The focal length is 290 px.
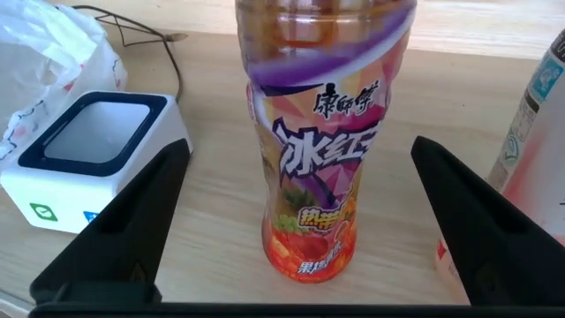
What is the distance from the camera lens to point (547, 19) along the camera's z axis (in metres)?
0.394

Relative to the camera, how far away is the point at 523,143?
0.386 feet

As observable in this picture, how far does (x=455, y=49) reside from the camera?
0.451m

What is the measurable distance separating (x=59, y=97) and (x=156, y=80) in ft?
0.523

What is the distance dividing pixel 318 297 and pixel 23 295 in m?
0.203

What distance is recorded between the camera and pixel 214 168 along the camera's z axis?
0.283 meters

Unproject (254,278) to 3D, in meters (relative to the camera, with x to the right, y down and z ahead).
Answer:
(-0.019, 0.083, 0.200)

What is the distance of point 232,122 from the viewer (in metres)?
0.341

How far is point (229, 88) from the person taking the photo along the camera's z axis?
1.320 ft

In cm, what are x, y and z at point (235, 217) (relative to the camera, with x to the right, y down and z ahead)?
(-3.9, 4.9, 23.9)

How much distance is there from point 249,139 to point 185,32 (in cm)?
39.6

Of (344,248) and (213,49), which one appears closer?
(344,248)

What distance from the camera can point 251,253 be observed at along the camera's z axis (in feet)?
0.702

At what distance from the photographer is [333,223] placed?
0.470ft

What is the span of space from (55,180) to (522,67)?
55.8 centimetres

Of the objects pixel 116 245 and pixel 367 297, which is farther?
pixel 367 297

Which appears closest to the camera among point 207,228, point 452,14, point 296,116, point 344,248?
point 296,116

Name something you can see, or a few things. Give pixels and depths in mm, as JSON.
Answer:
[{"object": "tea bottle", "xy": [322, 132], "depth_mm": 101}]
